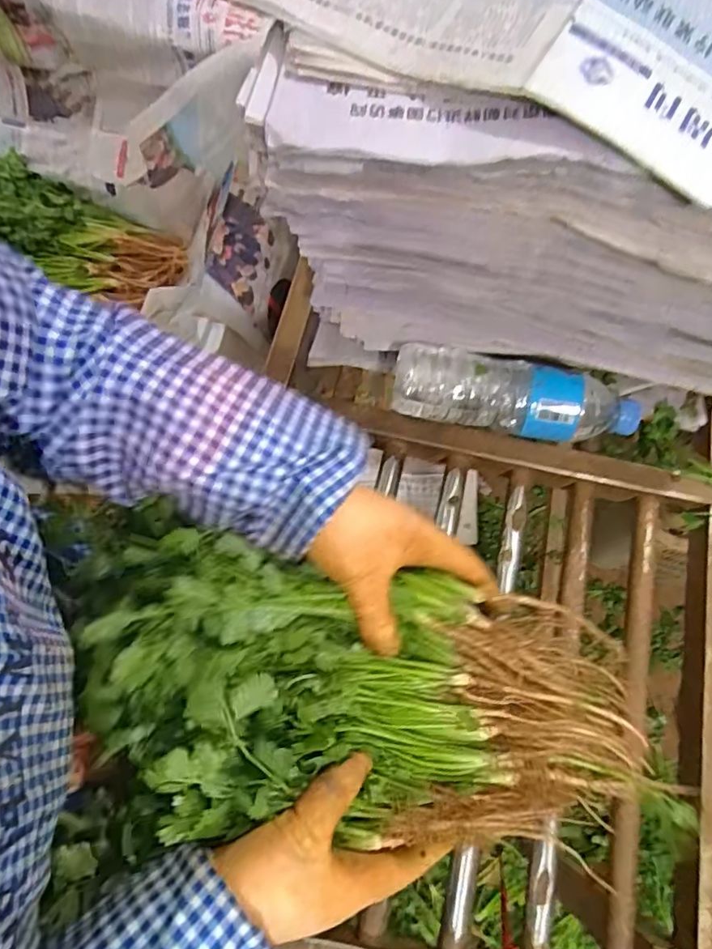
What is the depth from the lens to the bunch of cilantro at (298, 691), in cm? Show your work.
Opposite edges: (76, 702), (627, 702)
Actual size across the line of sight ≈ 35.4 cm
Apparent size = 627 − 76 = 551 px
Focal length ≈ 550 px
Depth = focal length × actual size / apparent size = 550 × 35.4 / 551 = 35.3 cm
